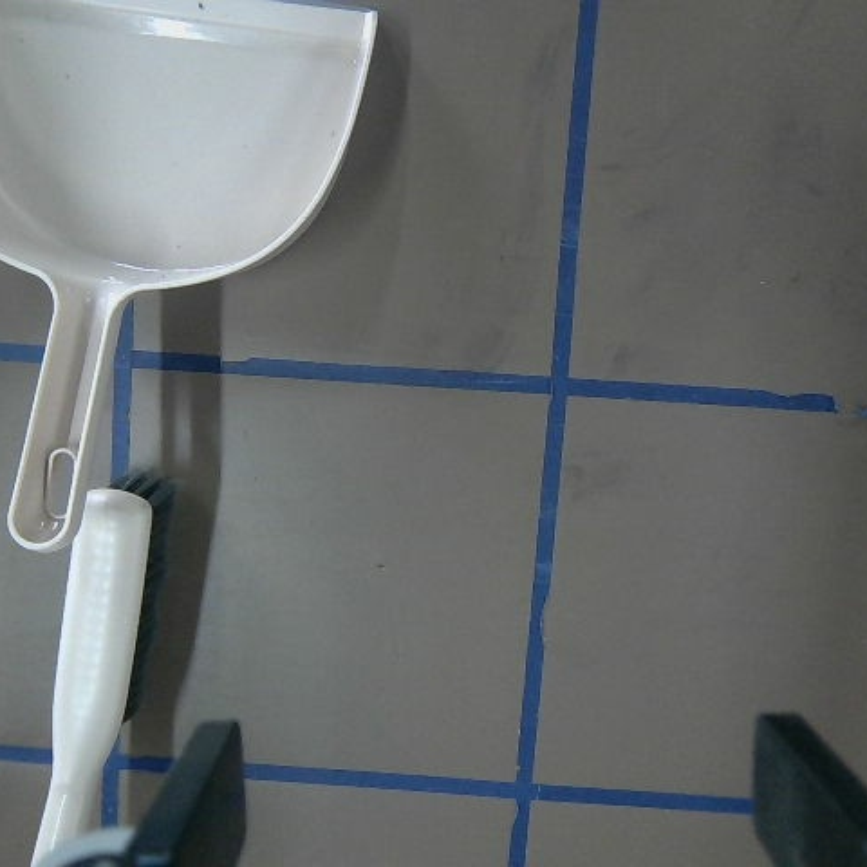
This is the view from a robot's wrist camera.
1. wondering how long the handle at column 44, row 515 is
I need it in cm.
13.0 cm
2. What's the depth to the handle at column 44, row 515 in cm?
41.5 cm
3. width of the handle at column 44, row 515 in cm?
3.2 cm
